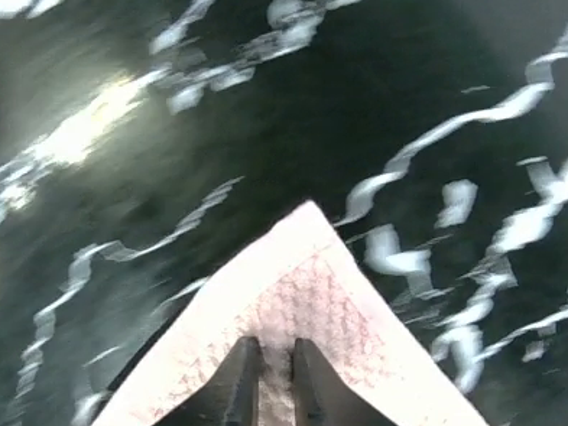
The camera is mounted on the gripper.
How far across, left or right, is the towel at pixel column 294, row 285 from the jaws (cm)? Format: JSON Positive means left.
Answer: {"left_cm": -0.5}
I need the approach-axis distance from the fingertips to the towel. (in cm) Format: JSON
Answer: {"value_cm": 1.1}
